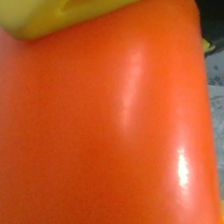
Q1. The orange bottle at column 96, row 144 is how far from the surface at column 34, row 106 in inches? Just the number.
A1. 0.5

Q2. Range to the orange bottle at column 96, row 144 in inches? Just the number.
A2. 1.9

Q3. Let me know the depth of the surface at column 71, row 72. [inches] Just the number.
A3. 1.9

Q4. Depth reading at the surface at column 13, row 168 in inches? Just the number.
A4. 1.9

